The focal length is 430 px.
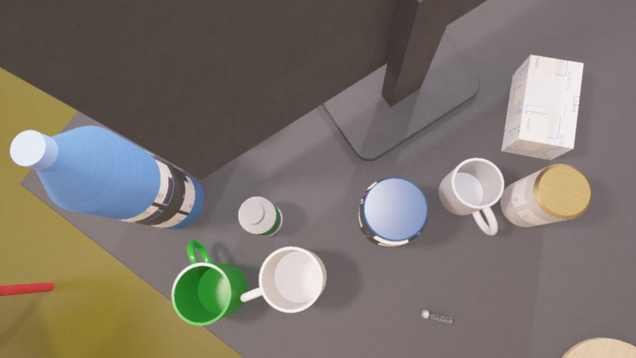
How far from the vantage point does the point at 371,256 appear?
2.049ft

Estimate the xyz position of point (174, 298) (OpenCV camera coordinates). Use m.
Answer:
(-0.179, 0.149, 0.542)

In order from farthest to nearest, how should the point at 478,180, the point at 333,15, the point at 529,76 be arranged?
1. the point at 478,180
2. the point at 529,76
3. the point at 333,15

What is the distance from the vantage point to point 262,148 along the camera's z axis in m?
0.666

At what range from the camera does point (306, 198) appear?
0.647 m

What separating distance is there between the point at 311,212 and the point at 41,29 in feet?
1.499

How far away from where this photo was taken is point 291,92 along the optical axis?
470mm

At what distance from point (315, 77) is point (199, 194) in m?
0.272

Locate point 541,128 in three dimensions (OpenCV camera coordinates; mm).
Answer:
(297, -67, 575)

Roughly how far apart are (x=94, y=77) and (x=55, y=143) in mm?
127

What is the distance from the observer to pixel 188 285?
59.0cm

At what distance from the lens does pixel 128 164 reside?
0.432 metres

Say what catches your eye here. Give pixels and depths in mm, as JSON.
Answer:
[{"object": "bolt", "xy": [435, 317], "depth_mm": 594}, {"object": "mug", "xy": [207, 288], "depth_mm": 628}, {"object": "can", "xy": [547, 197], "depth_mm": 504}, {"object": "bottle", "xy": [109, 177], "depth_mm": 414}]

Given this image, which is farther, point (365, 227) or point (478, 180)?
point (478, 180)

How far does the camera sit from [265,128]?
517 millimetres

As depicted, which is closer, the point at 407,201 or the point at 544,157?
the point at 407,201

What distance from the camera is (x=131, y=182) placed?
1.444 feet

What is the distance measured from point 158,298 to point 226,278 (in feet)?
2.955
